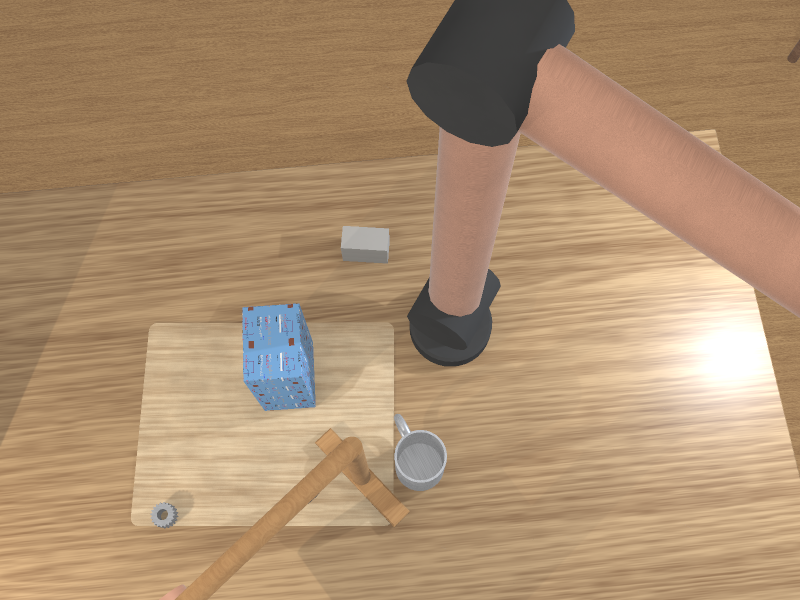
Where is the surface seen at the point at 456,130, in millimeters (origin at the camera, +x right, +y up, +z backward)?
(43, 130, -681)

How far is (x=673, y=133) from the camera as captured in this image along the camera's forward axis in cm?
65.1

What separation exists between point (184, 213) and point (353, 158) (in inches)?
42.09

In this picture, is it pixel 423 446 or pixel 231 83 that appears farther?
pixel 231 83

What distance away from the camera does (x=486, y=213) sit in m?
0.850

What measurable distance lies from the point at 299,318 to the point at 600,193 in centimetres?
54.0

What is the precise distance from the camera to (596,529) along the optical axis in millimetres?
1209

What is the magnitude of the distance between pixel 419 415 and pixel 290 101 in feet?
4.664

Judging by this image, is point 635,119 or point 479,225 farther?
point 479,225

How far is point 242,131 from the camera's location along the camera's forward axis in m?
2.418

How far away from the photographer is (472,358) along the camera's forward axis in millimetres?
1271

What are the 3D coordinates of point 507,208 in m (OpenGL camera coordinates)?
(0.166, 0.141, -1.368)

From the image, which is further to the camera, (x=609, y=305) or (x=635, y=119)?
(x=609, y=305)

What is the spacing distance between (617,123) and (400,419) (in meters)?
0.636

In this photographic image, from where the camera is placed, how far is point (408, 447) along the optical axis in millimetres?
1244

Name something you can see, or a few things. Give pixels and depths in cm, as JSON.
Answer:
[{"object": "box", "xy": [278, 357], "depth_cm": 110.7}, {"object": "gear", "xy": [169, 518], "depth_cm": 119.5}]

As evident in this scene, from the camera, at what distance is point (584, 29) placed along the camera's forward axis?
251.7cm

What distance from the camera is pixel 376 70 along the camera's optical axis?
247.8cm
